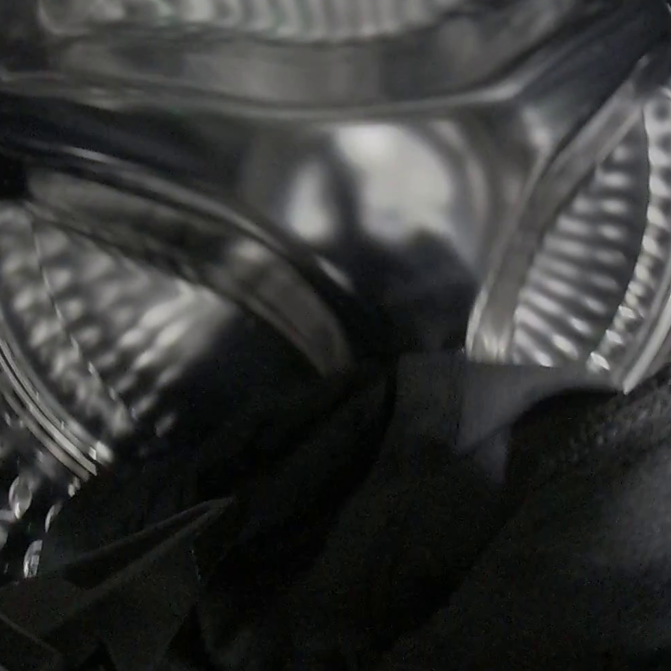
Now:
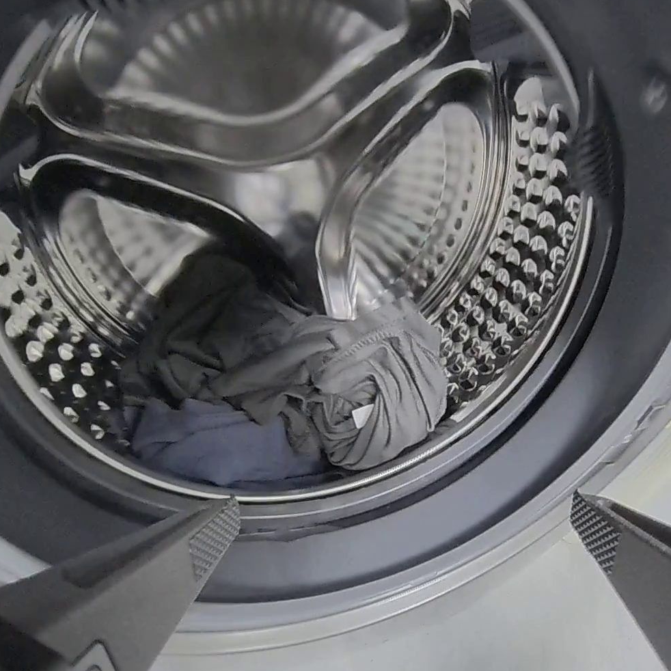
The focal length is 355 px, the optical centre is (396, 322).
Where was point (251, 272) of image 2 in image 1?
[320, 381]
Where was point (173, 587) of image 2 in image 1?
moved
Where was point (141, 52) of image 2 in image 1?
out of view
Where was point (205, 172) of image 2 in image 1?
[229, 154]
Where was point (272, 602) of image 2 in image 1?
out of view
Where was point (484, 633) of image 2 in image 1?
out of view
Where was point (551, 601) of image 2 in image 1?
out of view
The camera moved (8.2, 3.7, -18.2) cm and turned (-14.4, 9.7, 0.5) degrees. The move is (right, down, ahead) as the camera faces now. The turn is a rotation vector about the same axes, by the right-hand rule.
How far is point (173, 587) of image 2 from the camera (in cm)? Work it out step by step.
Same point in image 1: it moved, so can't triangulate
Depth ≈ 6.3 cm
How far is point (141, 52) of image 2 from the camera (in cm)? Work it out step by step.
Same point in image 1: out of view, so can't triangulate
Depth ≈ 20.4 cm
